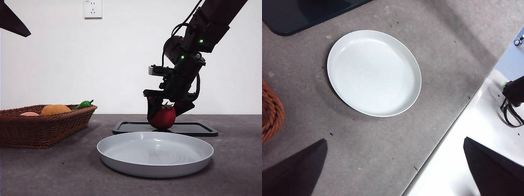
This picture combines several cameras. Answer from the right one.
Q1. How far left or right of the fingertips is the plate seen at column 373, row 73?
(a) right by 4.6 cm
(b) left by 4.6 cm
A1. (b)

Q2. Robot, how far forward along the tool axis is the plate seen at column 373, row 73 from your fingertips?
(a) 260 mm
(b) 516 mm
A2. (a)

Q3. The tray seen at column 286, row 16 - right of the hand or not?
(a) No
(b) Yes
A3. (a)

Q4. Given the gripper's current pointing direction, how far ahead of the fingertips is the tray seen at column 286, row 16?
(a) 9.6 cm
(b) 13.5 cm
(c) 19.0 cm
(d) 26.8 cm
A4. (d)

